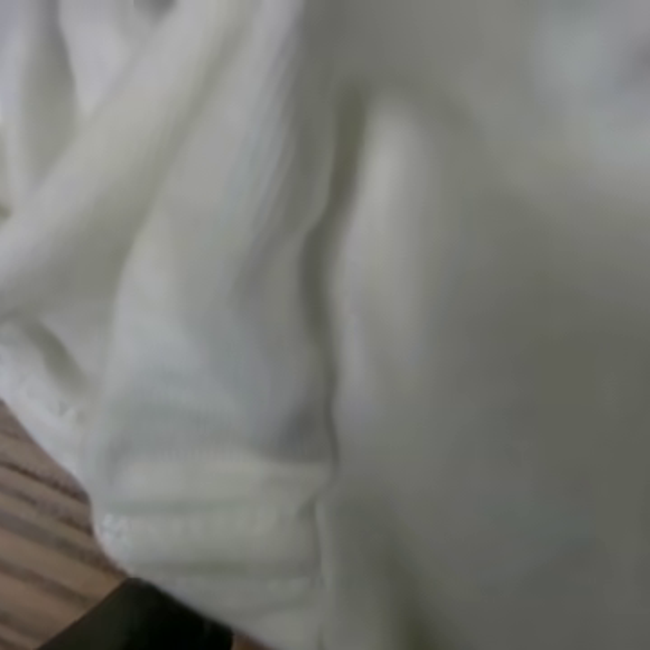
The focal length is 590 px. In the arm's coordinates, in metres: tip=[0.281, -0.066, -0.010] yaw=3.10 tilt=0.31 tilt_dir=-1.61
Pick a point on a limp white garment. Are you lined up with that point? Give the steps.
Limp white garment: pixel (362, 262)
Spot straight below the gripper: (359, 532)
Gap right in the picture: about 0.000 m
Gap up in the picture: about 0.044 m
Picture right, in the arm's axes = (cos(yaw), sin(yaw)) = (cos(3.10), sin(3.10)) = (-0.999, 0.042)
Picture up, in the arm's axes = (-sin(yaw), cos(yaw)) = (-0.042, -0.999)
Move = gap right * picture right + gap up * picture up = 0.000 * (-0.999, 0.042) + 0.044 * (-0.042, -0.999) = (-0.002, -0.044) m
Target = tip + move = (0.281, -0.066) + (-0.002, -0.044) = (0.279, -0.110) m
Distance to move = sqrt((-0.002)^2 + (-0.044)^2) = 0.044 m
Lined up (within 0.02 m)? 0.044 >= 0.02, so no
